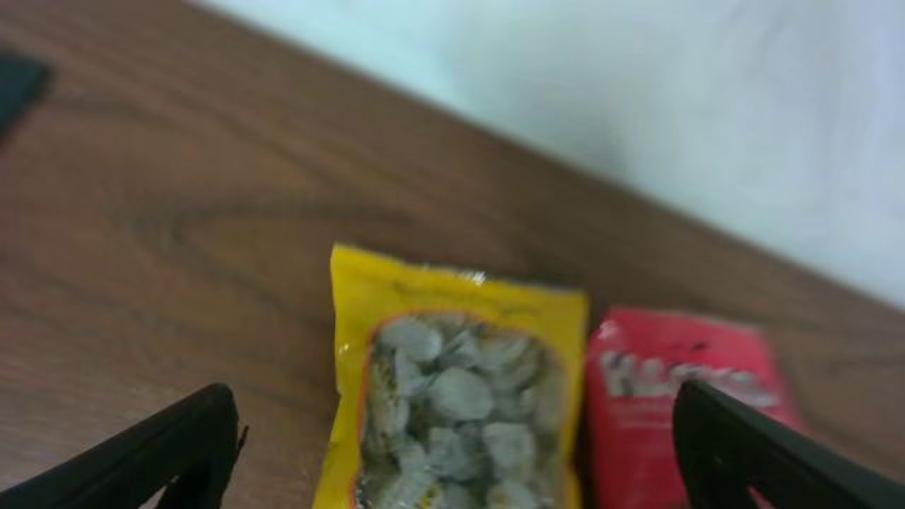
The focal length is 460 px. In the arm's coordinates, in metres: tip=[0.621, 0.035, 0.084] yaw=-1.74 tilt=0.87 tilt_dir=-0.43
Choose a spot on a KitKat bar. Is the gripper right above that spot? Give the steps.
KitKat bar: at (655, 348)
Spot straight below the gripper: (392, 430)
Error right in the image ≈ 0.119 m
Error up in the image ≈ 0.036 m
Image right, in the arm's axes = (cos(yaw), sin(yaw)) = (cos(-1.74), sin(-1.74)) = (-0.168, -0.986)
Image up, in the arm's axes = (-sin(yaw), cos(yaw)) = (0.986, -0.168)
Move = error right * image right + error up * image up = 0.119 * (-0.168, -0.986) + 0.036 * (0.986, -0.168) = (0.016, -0.123) m
Goal = tip + move = (0.621, 0.035) + (0.016, -0.123) = (0.637, -0.088) m
Distance to move = sqrt(0.016^2 + (-0.123)^2) = 0.124 m
Lined up (within 0.02 m)? 0.124 >= 0.02, so no
